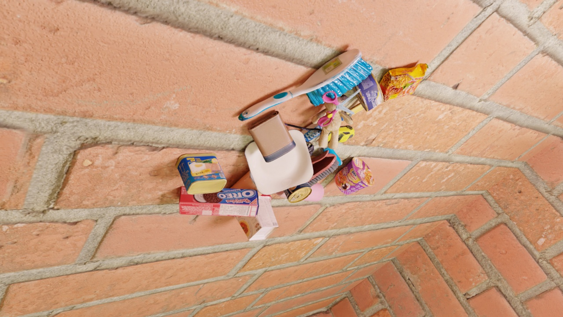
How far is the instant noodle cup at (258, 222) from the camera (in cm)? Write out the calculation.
Opposite edges: (240, 225), (270, 197)
Actual size parallel to the image plane ≈ 12.9 cm
Apparent size = √((270 − 240)² + (225 − 197)²) = 41 px
Focal length ≈ 400 px
Distance from the camera = focal length × actual size / apparent size = 400 × 12.9 / 41 = 125.9 cm
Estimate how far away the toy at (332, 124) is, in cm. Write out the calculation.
Opposite edges: (328, 91), (335, 149)
Actual size parallel to the image plane ≈ 14.8 cm
Apparent size = √((335 − 328)² + (149 − 91)²) = 58 px
Distance from the camera = focal length × actual size / apparent size = 400 × 14.8 / 58 = 102.1 cm
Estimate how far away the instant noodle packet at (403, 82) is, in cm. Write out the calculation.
Opposite edges: (379, 82), (427, 69)
Actual size parallel to the image plane ≈ 13.2 cm
Apparent size = √((427 − 379)² + (82 − 69)²) = 50 px
Distance from the camera = focal length × actual size / apparent size = 400 × 13.2 / 50 = 105.6 cm
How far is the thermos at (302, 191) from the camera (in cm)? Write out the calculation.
Opposite edges: (284, 192), (324, 190)
Actual size parallel to the image plane ≈ 12.8 cm
Apparent size = √((324 − 284)² + (192 − 190)²) = 40 px
Distance from the camera = focal length × actual size / apparent size = 400 × 12.8 / 40 = 128.0 cm
